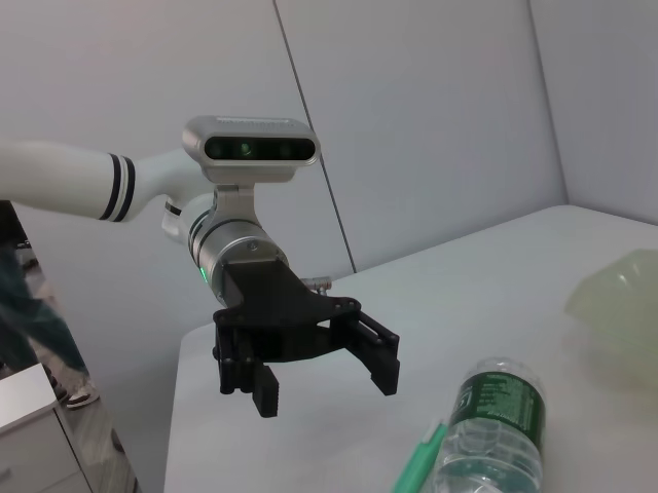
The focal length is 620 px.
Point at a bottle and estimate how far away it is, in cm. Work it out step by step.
Location: (489, 454)
Opposite edges: (449, 424), (543, 428)
Span in pixels = √((543 - 449)² + (428 - 424)²) = 94 px
True span ≈ 5.7 cm
Depth = focal length · true span / span in pixels = 620 · 5.7 / 94 = 37.6 cm
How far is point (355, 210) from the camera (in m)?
0.91
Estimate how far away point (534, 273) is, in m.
0.72
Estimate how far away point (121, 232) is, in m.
0.84
